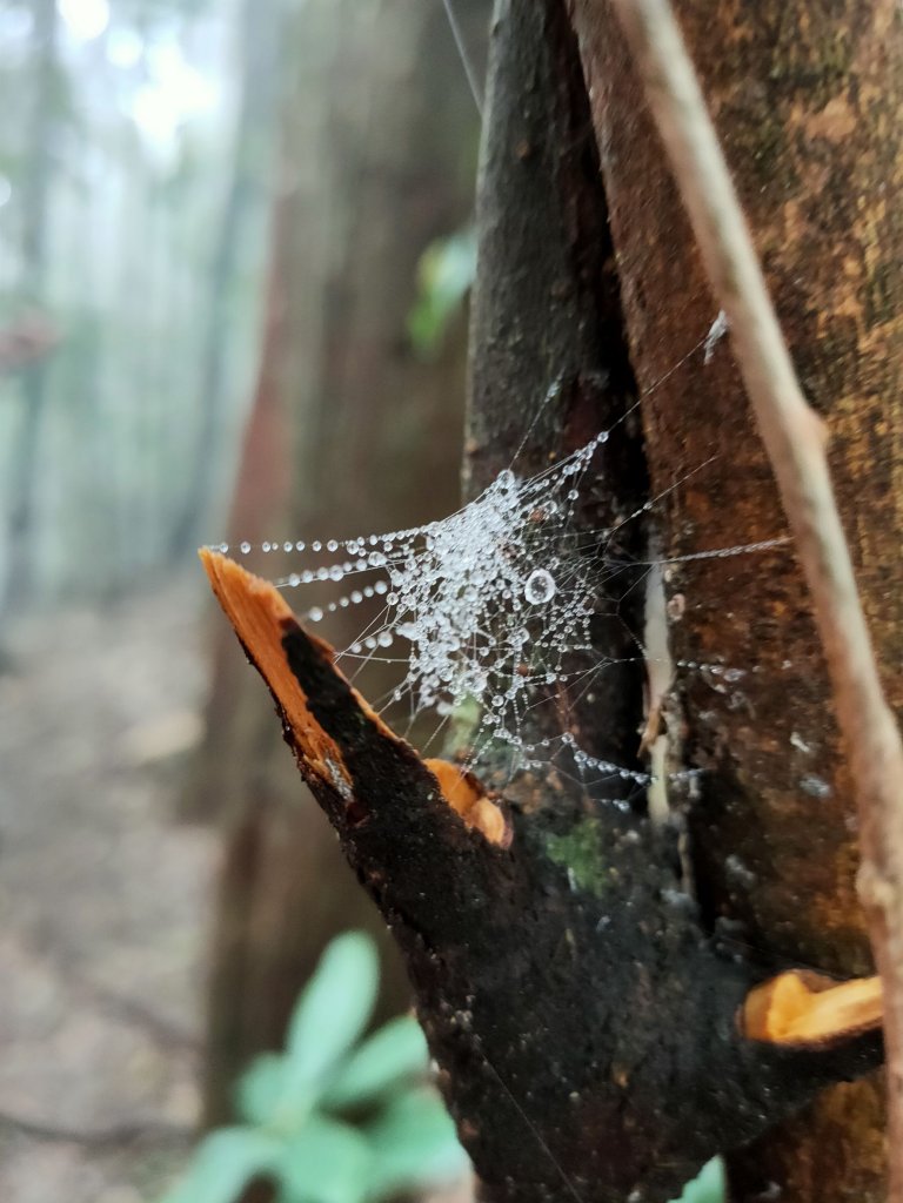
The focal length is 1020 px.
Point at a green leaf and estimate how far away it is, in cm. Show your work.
Pixel: (329, 1017)
Opposite edges: (283, 1123), (365, 934)
Size in the image = sqrt((365 - 283)^2 + (1123 - 934)^2) = 206 px
Physical size ≈ 8.0 cm
Distance from the camera = focal length * physical size / size in the image = 1020 * 8.0 / 206 = 39.6 cm
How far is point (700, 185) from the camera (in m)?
0.118
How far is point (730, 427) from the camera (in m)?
0.168
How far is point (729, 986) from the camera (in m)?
0.181
